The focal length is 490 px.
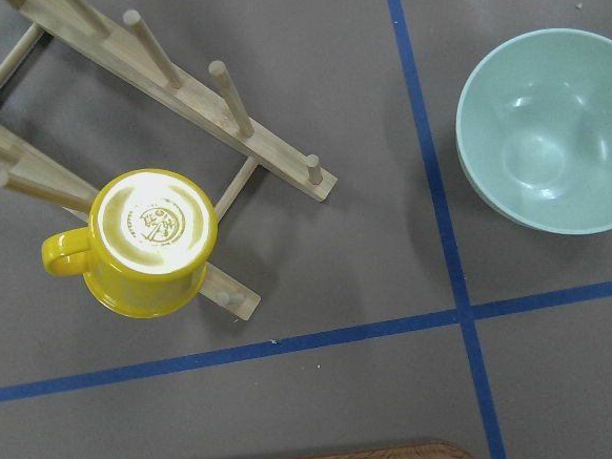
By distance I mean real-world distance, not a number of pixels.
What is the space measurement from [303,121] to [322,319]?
0.149m

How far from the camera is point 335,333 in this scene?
347 millimetres

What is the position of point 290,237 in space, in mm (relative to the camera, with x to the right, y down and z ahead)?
(-11, 6, 359)

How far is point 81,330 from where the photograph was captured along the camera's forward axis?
0.363 metres

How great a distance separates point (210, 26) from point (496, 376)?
1.113 feet

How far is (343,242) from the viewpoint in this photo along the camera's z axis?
14.00 inches

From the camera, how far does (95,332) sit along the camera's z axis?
14.24 inches

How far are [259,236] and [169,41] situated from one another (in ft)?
0.575

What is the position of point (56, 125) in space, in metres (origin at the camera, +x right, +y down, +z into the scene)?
(-0.197, -0.082, 0.386)

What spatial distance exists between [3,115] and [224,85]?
9.11 inches

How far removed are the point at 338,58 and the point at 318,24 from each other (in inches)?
1.30

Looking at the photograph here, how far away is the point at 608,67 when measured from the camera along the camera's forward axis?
30.8 centimetres

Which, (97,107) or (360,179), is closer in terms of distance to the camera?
(360,179)

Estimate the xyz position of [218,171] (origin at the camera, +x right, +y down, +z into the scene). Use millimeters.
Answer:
(-66, -44, 368)

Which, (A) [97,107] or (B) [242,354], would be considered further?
(A) [97,107]

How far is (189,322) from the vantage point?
35.7 centimetres

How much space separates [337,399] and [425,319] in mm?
83

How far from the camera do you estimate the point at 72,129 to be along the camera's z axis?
38.5 centimetres

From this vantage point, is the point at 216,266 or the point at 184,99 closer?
the point at 184,99

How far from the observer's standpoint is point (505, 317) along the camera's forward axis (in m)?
0.338

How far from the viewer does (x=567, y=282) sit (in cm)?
33.7
